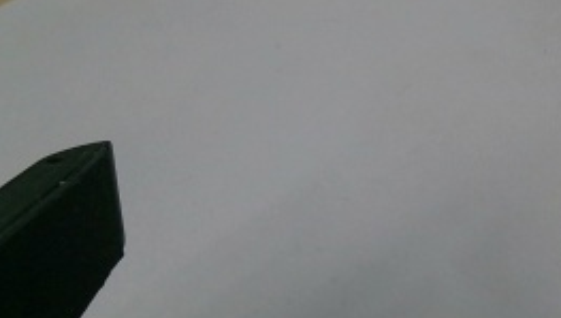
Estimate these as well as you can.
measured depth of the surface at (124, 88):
27.7 cm
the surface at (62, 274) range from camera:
7.6 cm
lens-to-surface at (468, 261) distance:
16.0 cm
